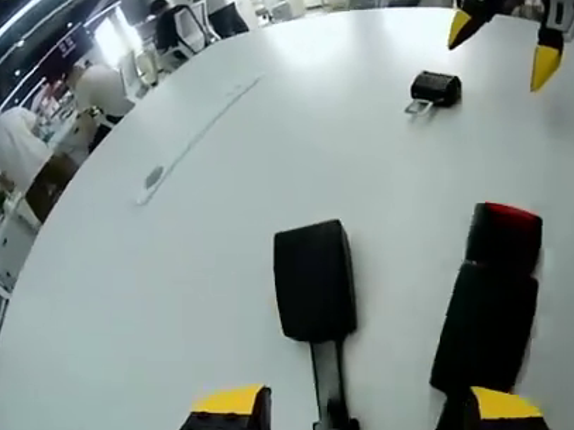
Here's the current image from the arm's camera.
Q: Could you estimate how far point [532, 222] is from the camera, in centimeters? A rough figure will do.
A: It's about 14 centimeters away.
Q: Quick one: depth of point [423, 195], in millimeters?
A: Estimated at 222 millimeters.
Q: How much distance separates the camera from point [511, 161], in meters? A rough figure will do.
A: About 0.21 meters from the camera.
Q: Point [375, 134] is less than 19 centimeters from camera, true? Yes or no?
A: No.
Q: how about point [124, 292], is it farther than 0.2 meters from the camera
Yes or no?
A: Yes.
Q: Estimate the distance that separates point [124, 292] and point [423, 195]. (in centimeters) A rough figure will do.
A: Just about 32 centimeters.
